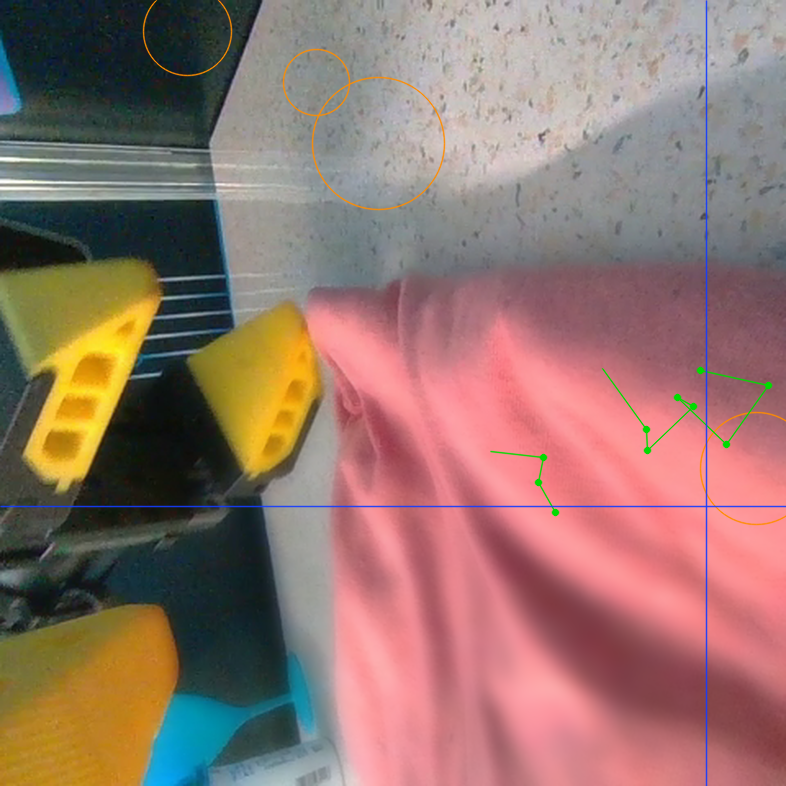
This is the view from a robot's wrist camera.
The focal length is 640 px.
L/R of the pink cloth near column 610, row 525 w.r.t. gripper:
Right.
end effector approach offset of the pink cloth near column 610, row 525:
3 cm.
